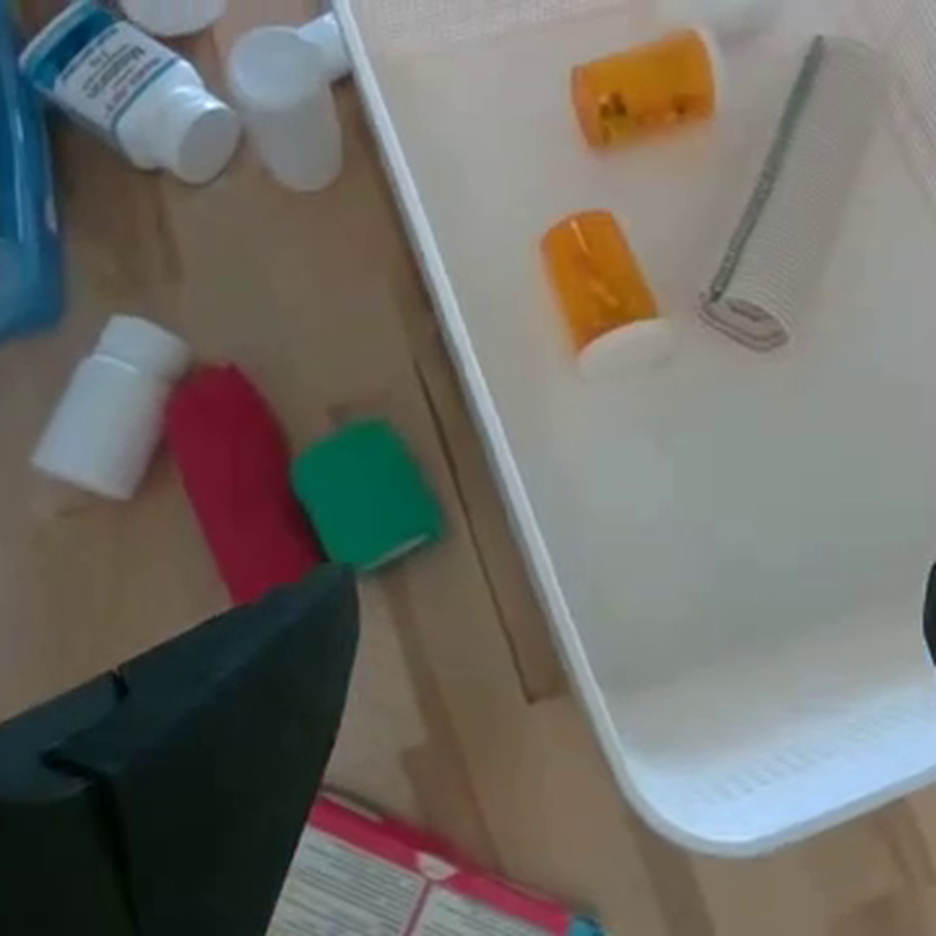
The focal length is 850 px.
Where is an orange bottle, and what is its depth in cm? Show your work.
Position in the image: (646, 89)
Endpoints: (574, 110), (716, 67)
Apparent size = √((716 − 574)² + (110 − 67)²) = 148 px
Real size ≈ 7.2 cm
Distance = focal length × real size ÷ apparent size = 850 × 7.2 ÷ 148 = 41.4 cm
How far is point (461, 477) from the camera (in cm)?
38.7
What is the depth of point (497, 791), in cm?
35.6
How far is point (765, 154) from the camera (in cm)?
41.0
